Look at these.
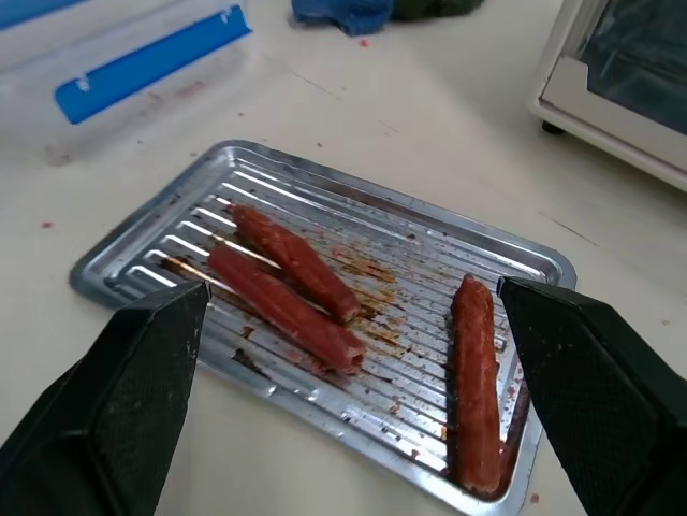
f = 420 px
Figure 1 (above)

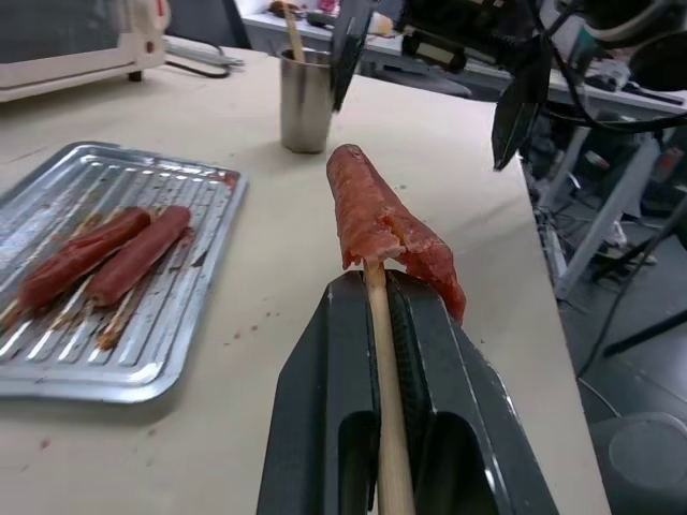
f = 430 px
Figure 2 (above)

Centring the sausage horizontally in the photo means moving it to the right.
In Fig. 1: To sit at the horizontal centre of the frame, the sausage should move left.
